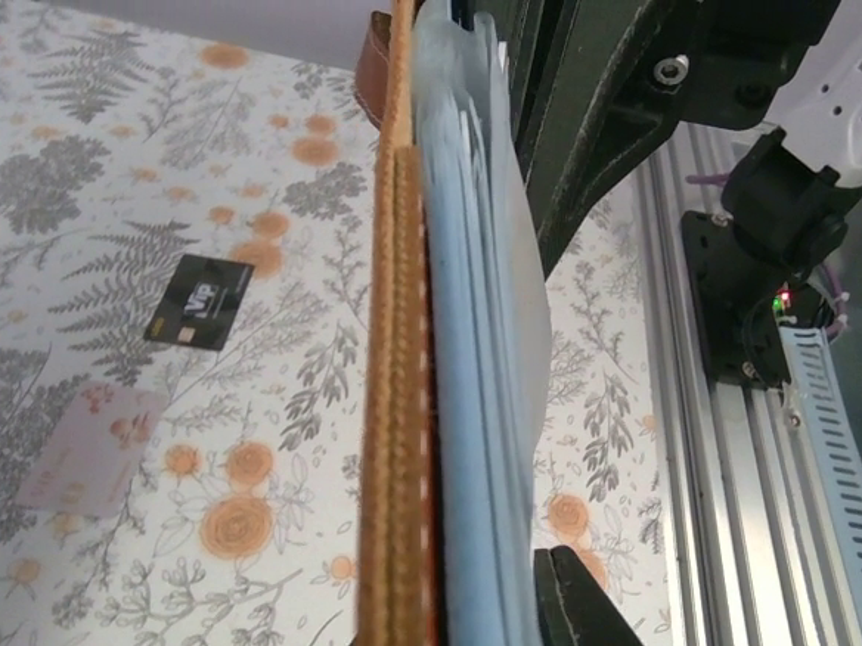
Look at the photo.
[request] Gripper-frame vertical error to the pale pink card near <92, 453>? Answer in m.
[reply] 0.142 down
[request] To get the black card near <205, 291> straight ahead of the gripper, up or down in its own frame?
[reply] down
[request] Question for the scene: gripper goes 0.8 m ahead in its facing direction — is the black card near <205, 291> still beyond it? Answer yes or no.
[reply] No.
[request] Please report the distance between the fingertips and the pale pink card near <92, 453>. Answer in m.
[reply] 0.369
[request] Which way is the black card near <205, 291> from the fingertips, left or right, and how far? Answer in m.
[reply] 0.213 to the left
